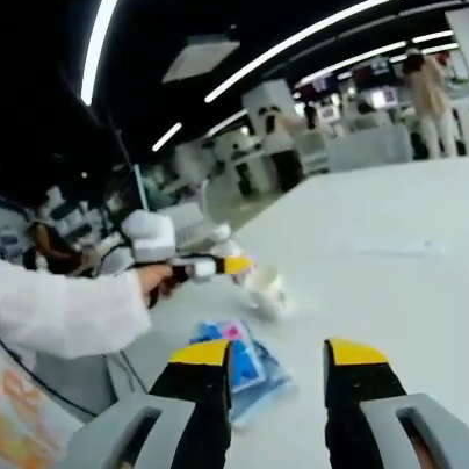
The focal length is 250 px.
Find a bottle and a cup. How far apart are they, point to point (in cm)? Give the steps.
Bottle: at (226, 247), depth ≈ 43.5 cm
Cup: at (273, 301), depth ≈ 40.1 cm
Offset across the image ≈ 12.1 cm
Depth offset = 43.5 - 40.1 = 3.4 cm
Straight-line distance = √(offset across the image² + depth offset²) = √(12.1² + 3.4²) = 12.6 cm
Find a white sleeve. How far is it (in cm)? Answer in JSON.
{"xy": [108, 309], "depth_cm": 25.8}
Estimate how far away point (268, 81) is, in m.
4.248
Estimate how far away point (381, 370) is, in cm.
7.2
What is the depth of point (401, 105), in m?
2.657
